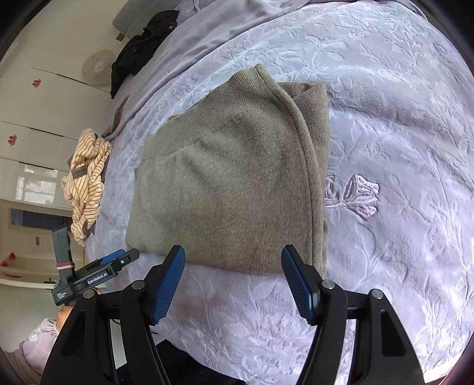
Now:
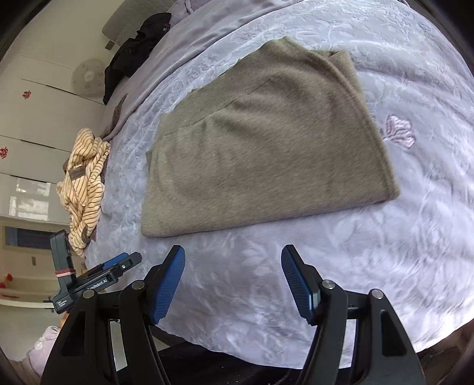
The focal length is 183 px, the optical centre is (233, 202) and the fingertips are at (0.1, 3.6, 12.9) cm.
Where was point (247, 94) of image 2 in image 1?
[211, 134]
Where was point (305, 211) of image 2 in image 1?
[232, 267]
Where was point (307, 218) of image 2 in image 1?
[236, 272]
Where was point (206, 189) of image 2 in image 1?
[171, 222]
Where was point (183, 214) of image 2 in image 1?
[155, 237]
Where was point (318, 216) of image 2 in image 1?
[244, 273]
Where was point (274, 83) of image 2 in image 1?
[236, 125]
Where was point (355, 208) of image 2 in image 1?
[278, 275]
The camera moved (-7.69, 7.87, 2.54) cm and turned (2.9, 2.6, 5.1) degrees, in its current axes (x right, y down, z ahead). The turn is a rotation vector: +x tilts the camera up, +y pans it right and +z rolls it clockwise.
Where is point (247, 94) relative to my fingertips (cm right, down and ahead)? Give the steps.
Same point in image 1: (211, 134)
Lens distortion: too large to triangulate
Estimated depth ≈ 25.4 cm
Right of the camera ≈ 2.3 cm
Down from the camera ≈ -17.1 cm
From the fingertips = (right, down, depth) − fingertips = (2.3, -17.1, 25.4) − (0.1, 3.6, 12.9) = (2.2, -20.7, 12.5) cm
Is that point where the fingertips would close? no
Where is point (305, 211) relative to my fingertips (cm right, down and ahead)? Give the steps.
Same point in image 1: (232, 267)
Lens distortion: small
Without the rotation = (232, 267) rotated by (-2.9, -2.6, -5.1) degrees = (230, 278)
Disparity in x = 230 − 305 = -75 px
Pixels from centre = 230 − 233 = -3 px
Depth = (focal length × move right − pixels from centre × move ahead) / disparity = (183 × (-7.69) − (-3) × 2.54) / (-75) = (-1407.27 − (-7.62)) / (-75) = -1399.65 / (-75) = 18.7 cm
Right of the camera ≈ 7.9 cm
Down from the camera ≈ 0.9 cm
From the fingertips = (right, down, depth) − fingertips = (7.9, 0.9, 18.7) − (0.1, 3.6, 12.9) = (7.8, -2.7, 5.8) cm
Is that point where the fingertips would close? no
